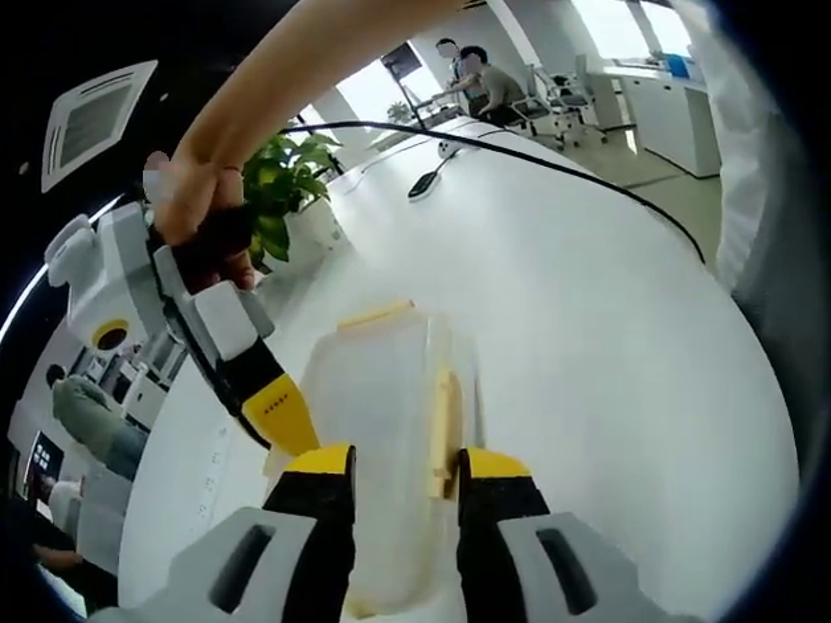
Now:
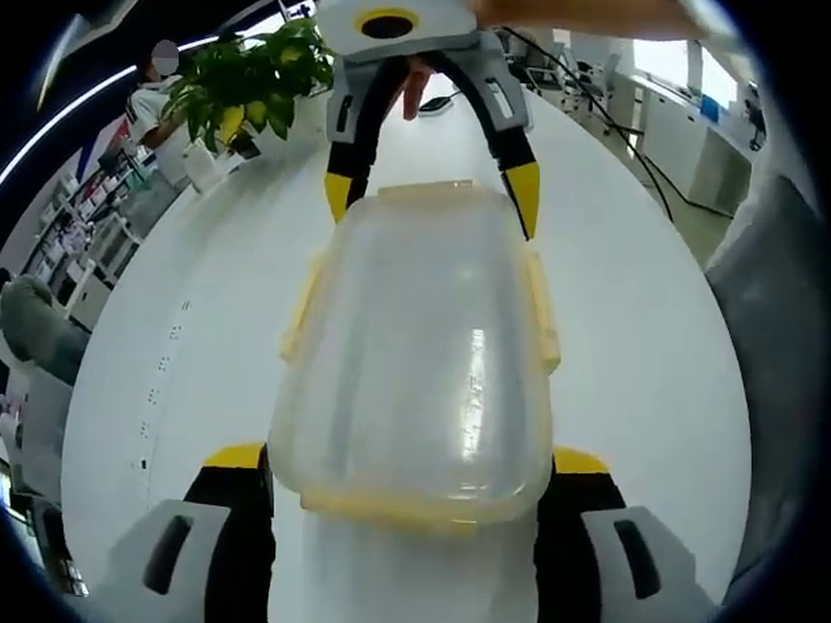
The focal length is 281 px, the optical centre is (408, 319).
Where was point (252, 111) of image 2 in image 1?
[250, 244]
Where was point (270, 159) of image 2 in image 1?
[282, 276]
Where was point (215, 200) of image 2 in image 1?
hidden
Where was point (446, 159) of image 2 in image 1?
[434, 255]
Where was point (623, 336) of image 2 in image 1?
[627, 436]
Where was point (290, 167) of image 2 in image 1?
[301, 284]
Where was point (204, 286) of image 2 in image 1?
hidden
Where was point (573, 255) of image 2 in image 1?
[567, 349]
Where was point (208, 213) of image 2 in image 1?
hidden
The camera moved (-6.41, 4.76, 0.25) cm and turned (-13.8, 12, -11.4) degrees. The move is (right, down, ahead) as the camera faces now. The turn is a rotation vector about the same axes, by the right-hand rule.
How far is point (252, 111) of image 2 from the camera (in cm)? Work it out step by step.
Match in image 1: (250, 244)
Lens distortion: too large to triangulate
Depth ~ 29.0 cm
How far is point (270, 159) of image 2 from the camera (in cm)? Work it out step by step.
Match in image 1: (282, 276)
Lens distortion: too large to triangulate
Depth ~ 46.9 cm
